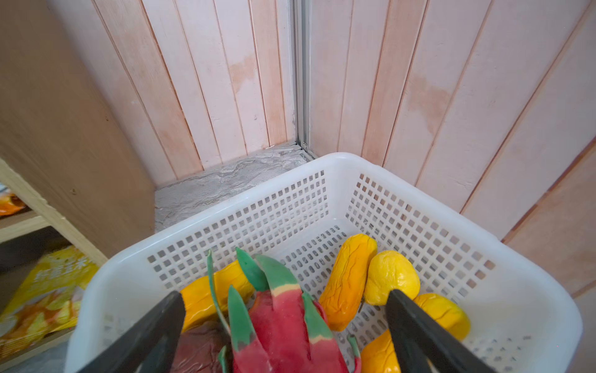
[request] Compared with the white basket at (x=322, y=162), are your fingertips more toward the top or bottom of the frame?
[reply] bottom
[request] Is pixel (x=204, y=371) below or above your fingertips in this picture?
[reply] below
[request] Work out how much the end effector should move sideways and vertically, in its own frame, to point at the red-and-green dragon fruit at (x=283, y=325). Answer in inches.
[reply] right by 0.1 in, down by 3.3 in
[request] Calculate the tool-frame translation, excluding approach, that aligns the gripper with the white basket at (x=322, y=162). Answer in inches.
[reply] right by 2.4 in, down by 1.0 in
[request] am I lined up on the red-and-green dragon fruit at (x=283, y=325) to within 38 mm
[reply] no
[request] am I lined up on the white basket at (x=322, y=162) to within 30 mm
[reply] no
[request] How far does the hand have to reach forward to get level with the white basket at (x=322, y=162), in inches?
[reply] 9.0 in
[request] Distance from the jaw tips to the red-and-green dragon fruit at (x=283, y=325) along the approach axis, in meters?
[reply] 0.040 m
